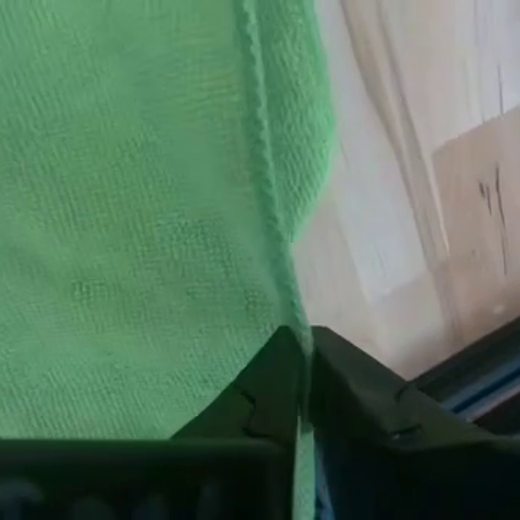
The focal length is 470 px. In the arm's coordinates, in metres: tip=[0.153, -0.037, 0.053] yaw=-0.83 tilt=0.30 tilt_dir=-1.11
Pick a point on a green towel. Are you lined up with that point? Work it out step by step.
Green towel: at (61, 153)
Going straight down, the gripper lands at: (238, 245)
Offset right in the picture ≈ -0.053 m
Offset up in the picture ≈ 0.034 m
Picture right, in the arm's axes = (cos(yaw), sin(yaw)) = (cos(-0.83), sin(-0.83)) = (0.675, -0.738)
Picture up, in the arm's axes = (-sin(yaw), cos(yaw)) = (0.738, 0.675)
Move = offset right · picture right + offset up · picture up = -0.053 · (0.675, -0.738) + 0.034 · (0.738, 0.675) = (-0.011, 0.062) m
Target = tip + move = (0.153, -0.037) + (-0.011, 0.062) = (0.142, 0.025) m
Length of the move = √((-0.011)² + 0.062²) = 0.063 m
Lined up (within 0.02 m)? 0.063 ≥ 0.02, so no
